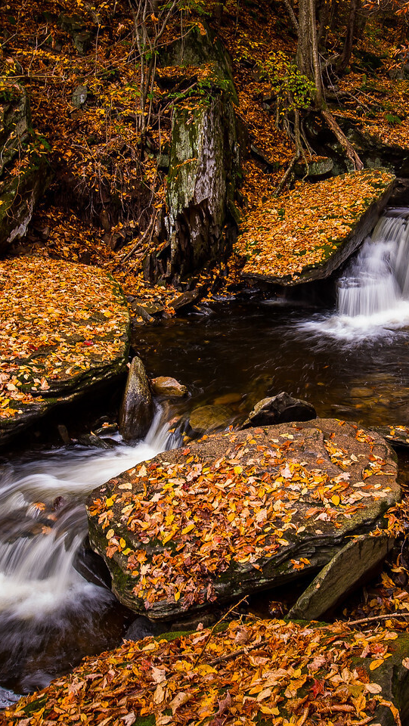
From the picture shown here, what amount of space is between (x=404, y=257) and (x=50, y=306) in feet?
25.3

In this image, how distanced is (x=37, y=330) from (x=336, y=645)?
536cm

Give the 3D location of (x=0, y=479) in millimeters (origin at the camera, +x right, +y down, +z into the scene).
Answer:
(-2409, 1359, 5869)

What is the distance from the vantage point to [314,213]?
35.6 ft

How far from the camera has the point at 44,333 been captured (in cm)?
682

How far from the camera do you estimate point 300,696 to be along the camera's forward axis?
8.70 feet

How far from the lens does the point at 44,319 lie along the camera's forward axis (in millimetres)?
7118

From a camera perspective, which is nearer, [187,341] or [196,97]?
[187,341]

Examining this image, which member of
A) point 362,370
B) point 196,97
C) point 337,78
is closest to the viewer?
point 362,370

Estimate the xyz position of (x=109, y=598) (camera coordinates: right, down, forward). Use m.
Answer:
(-0.86, 2.13, 4.64)

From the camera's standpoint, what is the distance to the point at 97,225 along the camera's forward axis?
10.9 metres

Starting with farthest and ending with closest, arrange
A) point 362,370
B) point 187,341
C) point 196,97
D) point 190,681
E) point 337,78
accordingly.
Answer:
point 337,78, point 196,97, point 187,341, point 362,370, point 190,681

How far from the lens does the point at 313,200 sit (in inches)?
449

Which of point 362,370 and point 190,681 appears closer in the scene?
point 190,681

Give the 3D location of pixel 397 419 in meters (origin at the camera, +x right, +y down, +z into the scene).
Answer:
(2.36, 0.67, 6.11)

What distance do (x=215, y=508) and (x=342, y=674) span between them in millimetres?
1785

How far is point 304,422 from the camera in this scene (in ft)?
18.1

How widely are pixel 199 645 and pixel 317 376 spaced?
479cm

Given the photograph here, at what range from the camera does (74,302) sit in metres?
7.86

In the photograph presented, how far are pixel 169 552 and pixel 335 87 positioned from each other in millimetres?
14643

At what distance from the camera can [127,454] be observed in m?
6.43

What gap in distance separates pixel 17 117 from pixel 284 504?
903cm

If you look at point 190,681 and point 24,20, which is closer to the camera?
point 190,681
